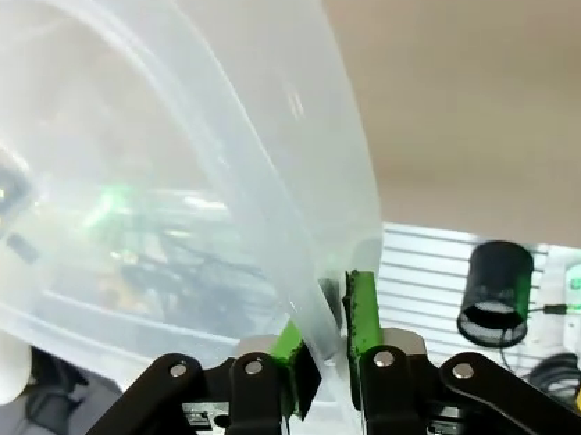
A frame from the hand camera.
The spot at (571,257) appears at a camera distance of 49.4 centimetres.
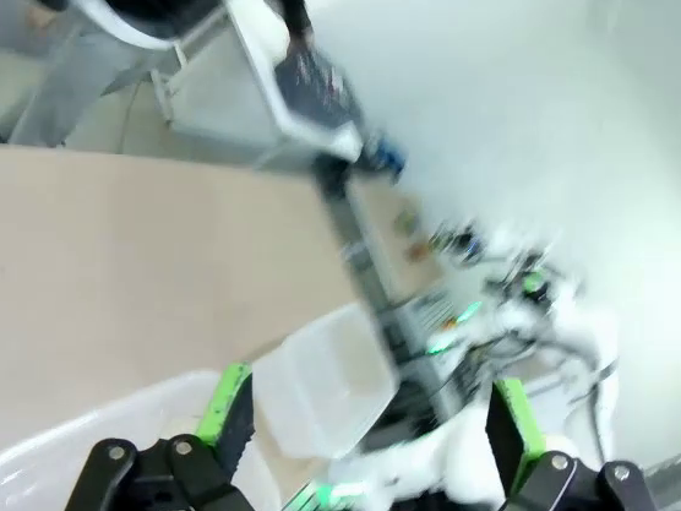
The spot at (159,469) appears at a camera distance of 9.4 centimetres.
